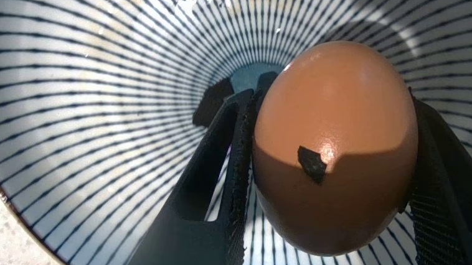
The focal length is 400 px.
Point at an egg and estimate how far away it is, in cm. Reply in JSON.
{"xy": [337, 133], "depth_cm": 8.5}
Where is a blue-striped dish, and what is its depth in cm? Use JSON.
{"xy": [96, 43], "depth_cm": 13.7}
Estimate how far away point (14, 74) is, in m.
0.129
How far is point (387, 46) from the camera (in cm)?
14.2
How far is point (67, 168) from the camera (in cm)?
14.8
